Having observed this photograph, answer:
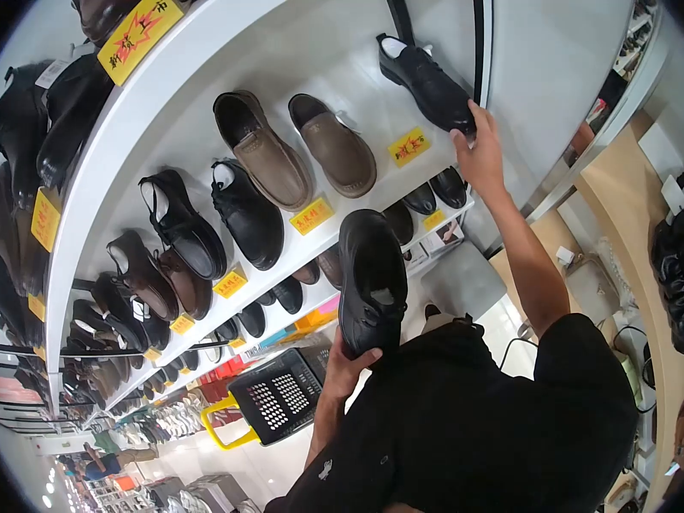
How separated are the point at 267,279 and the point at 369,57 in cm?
55.2

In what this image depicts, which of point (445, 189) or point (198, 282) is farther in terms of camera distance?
point (445, 189)

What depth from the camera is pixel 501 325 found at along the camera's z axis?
1158 mm

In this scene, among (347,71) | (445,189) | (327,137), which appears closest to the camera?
(327,137)

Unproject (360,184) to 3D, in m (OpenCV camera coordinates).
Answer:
(0.030, -0.119, 0.420)

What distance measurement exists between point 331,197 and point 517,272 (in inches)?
14.10

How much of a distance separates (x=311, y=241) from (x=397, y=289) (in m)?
0.20

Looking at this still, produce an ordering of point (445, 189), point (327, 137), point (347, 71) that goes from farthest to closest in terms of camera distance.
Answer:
point (445, 189)
point (347, 71)
point (327, 137)

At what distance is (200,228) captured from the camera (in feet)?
1.54

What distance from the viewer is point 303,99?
0.46 m

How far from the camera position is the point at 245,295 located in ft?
1.75

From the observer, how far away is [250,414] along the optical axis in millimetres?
1126

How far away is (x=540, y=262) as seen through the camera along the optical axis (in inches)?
12.49

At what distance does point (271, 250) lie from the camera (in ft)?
1.58

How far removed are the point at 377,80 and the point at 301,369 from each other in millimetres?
1639

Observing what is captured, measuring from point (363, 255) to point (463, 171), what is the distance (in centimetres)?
20.8

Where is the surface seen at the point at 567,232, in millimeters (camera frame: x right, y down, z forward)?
(727, -75, 608)

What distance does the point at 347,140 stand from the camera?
43.3 cm

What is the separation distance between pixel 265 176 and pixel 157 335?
568 mm

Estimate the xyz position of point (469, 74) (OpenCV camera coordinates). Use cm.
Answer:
(24.9, -35.7, 37.5)

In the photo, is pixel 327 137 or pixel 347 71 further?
pixel 347 71

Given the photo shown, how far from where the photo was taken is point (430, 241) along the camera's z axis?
116.0 cm
